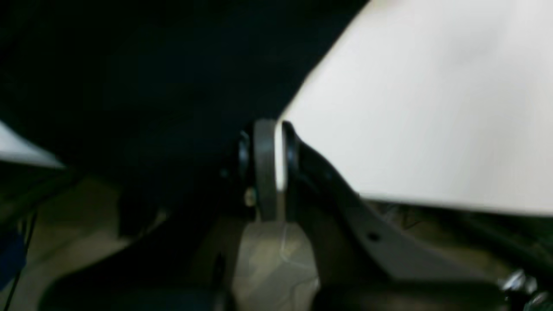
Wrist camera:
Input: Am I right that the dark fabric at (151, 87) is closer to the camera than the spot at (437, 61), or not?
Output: Yes
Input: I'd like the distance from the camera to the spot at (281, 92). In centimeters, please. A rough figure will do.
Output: 13 centimeters
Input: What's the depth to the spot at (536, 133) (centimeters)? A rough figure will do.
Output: 19 centimeters
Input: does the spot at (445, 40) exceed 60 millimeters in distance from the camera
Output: Yes
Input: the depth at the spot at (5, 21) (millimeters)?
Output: 99 millimeters
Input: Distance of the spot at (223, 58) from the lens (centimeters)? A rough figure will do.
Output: 12 centimeters
